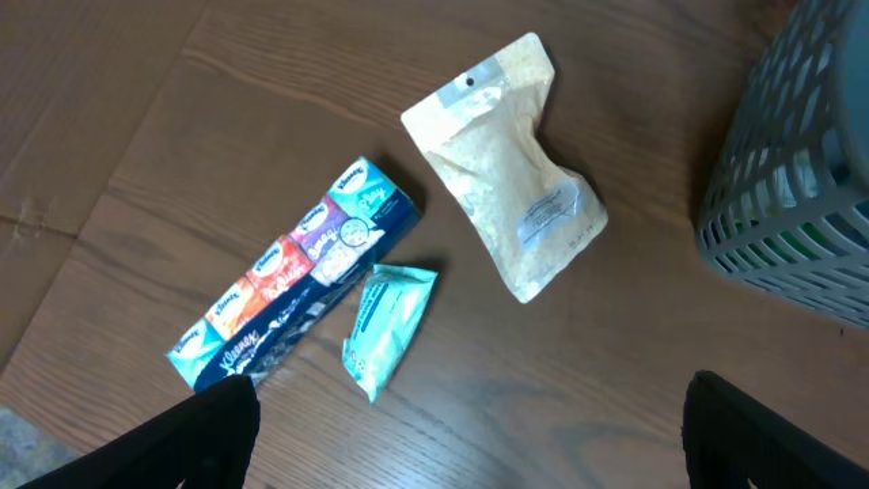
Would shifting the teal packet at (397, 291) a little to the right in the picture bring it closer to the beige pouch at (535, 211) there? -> yes
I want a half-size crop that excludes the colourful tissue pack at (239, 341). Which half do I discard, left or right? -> left
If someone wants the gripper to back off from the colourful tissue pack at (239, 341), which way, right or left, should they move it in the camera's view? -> right
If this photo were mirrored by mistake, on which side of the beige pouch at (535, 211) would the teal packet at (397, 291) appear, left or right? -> right
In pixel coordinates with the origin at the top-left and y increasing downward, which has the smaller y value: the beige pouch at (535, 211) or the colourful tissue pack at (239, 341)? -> the beige pouch
